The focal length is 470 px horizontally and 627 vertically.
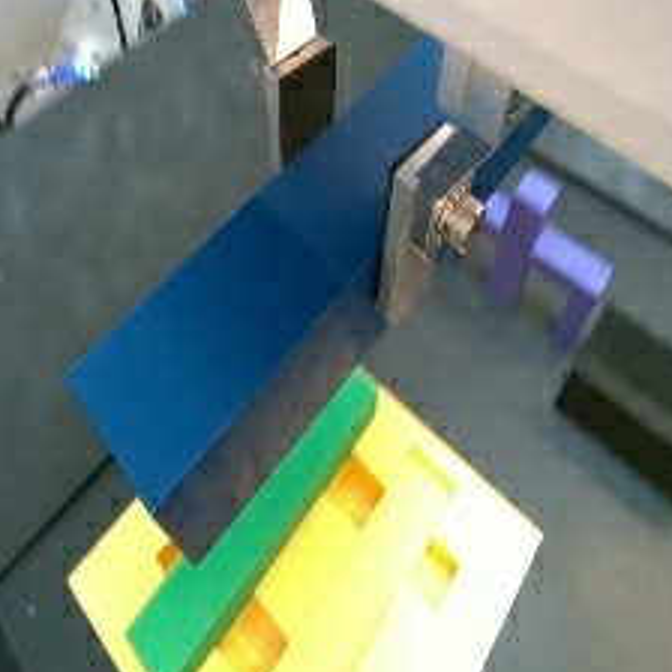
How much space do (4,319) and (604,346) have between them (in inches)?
20.23

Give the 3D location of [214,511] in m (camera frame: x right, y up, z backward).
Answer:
(-0.034, -0.037, -0.129)

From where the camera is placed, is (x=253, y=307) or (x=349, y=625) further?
(x=349, y=625)

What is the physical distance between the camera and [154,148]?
0.413 m

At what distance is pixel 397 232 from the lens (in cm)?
12.6

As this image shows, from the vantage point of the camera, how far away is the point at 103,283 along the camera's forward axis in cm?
39.1

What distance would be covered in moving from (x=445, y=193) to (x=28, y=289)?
0.362 m

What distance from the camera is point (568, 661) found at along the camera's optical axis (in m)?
0.338

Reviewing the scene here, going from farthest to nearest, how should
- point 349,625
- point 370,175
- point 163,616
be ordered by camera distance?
point 349,625 > point 163,616 > point 370,175

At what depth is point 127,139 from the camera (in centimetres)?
39.9

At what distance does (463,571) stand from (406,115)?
236 millimetres

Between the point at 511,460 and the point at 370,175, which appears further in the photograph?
the point at 511,460

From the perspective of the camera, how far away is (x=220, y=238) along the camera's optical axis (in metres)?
0.140

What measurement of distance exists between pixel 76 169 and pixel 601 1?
0.410m

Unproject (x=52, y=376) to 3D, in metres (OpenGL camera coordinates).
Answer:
(-0.230, -0.025, -0.370)

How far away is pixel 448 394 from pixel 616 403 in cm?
13.3

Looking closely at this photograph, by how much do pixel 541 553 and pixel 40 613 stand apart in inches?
15.27

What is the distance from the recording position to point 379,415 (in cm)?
36.6

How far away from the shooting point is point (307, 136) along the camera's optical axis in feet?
0.529

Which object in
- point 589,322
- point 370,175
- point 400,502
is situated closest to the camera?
point 370,175

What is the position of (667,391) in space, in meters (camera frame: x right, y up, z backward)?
(0.292, -0.037, -0.421)

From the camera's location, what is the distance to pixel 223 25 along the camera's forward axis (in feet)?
1.464

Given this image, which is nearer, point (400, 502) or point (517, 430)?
point (400, 502)
